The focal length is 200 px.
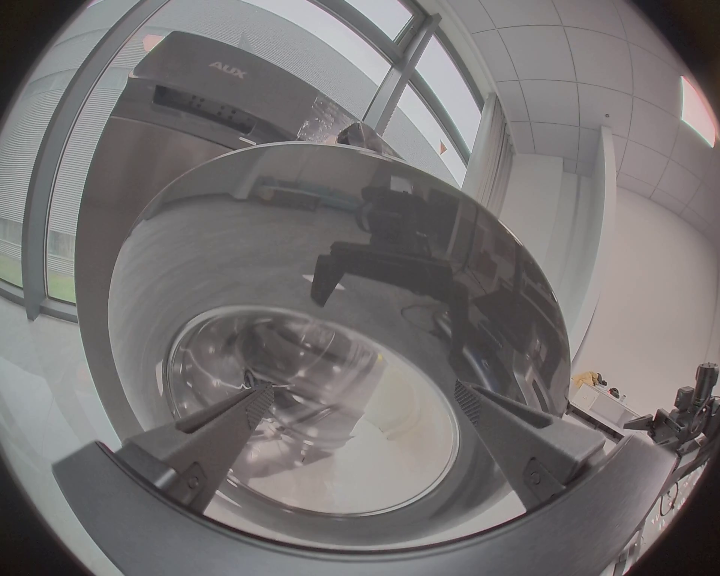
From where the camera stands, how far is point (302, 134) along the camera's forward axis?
0.176 meters

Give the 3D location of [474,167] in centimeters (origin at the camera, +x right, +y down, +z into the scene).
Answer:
(105.1, -109.4, 144.2)

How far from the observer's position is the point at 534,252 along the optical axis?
1783 mm

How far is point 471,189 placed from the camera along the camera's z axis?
1462 millimetres

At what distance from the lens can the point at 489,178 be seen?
156.7 centimetres

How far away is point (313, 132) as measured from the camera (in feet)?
0.599

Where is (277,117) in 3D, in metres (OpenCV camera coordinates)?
(-0.086, -0.178, 0.154)

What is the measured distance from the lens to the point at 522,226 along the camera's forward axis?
1.898 metres

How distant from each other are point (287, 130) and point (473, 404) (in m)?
0.270

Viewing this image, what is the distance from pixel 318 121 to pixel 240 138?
0.090 meters

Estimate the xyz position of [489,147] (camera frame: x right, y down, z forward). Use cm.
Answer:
(124.7, -134.3, 139.8)

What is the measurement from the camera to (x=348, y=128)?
0.205m

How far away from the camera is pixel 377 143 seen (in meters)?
0.232

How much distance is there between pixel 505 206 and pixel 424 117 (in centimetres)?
166.3

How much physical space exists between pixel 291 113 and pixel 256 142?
51 millimetres

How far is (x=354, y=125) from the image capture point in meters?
0.207

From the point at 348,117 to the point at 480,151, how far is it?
1.944m
